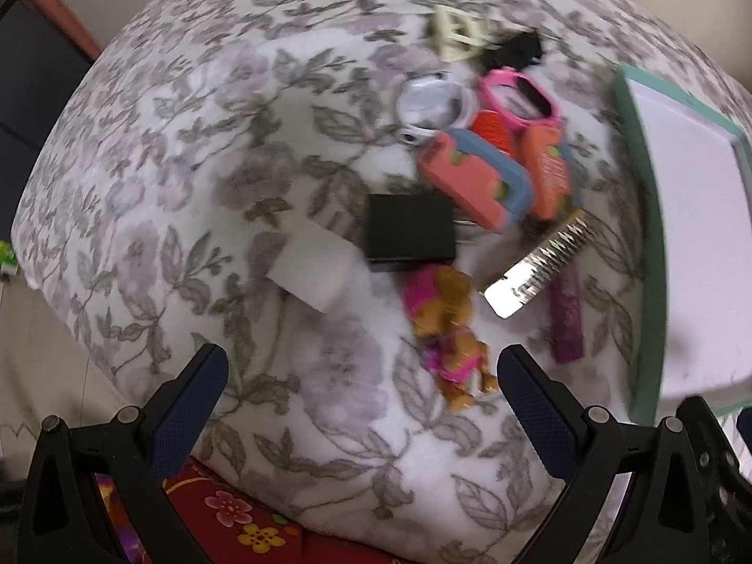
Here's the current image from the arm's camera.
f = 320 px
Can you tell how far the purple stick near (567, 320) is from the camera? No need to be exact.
About 16 centimetres.
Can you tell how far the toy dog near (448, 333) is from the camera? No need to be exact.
About 15 centimetres.
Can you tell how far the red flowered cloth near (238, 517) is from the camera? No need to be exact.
About 14 centimetres.
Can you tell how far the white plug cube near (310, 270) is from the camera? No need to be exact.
About 17 centimetres.
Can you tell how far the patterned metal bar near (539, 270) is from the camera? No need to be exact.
About 16 centimetres.
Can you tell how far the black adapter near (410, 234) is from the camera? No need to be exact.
About 17 centimetres.
